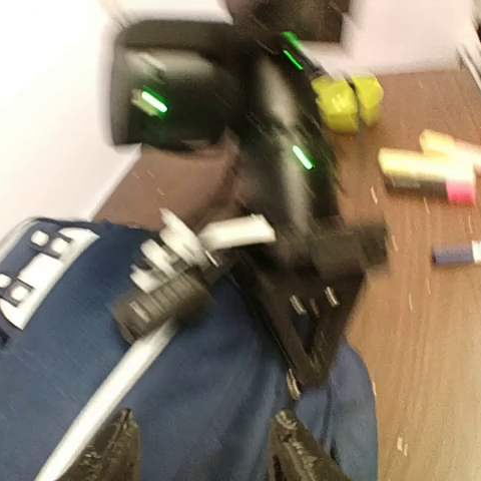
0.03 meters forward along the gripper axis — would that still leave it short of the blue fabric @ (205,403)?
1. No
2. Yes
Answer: 2
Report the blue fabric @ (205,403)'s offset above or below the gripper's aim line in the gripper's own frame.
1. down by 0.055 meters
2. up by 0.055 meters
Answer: 1
